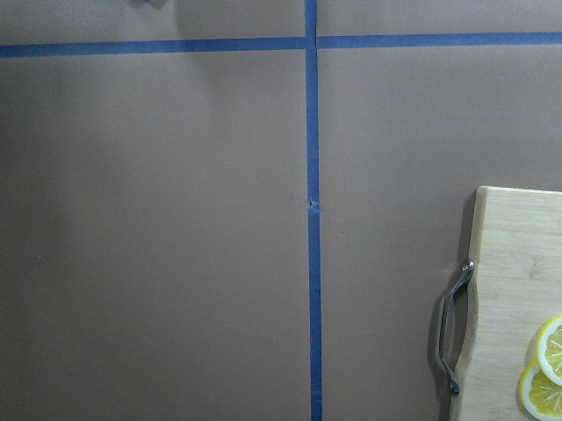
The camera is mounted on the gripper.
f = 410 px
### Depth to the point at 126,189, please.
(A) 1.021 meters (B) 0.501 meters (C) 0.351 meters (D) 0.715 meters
C

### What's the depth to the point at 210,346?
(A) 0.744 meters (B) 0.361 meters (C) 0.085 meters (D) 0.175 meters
B

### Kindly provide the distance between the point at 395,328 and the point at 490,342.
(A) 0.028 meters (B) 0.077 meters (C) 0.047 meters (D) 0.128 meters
B

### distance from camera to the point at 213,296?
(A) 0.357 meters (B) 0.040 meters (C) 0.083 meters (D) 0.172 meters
A

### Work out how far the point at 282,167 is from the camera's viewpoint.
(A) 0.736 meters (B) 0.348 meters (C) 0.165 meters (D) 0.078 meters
B

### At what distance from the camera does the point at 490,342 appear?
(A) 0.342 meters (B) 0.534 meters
A

